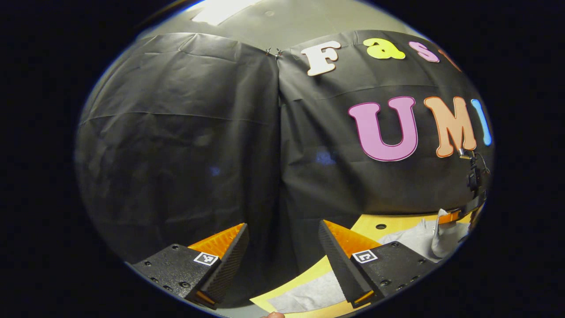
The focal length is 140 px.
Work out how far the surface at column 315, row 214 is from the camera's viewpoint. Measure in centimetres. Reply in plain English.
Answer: From where the picture was taken, the surface at column 315, row 214 is about 71.6 cm away.
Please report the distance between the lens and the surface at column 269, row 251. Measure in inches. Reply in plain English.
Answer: Measured from the camera, the surface at column 269, row 251 is 22.9 in away.
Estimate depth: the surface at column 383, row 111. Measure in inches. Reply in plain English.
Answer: The distance from the camera to the surface at column 383, row 111 is 19.2 in.
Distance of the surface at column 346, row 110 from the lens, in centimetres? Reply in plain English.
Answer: Measured from the camera, the surface at column 346, row 110 is 60.8 cm away.
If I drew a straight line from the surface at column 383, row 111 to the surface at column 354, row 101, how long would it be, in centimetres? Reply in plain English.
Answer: Going straight from the surface at column 383, row 111 to the surface at column 354, row 101 covers 15.7 cm.
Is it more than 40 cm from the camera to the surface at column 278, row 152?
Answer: Yep.
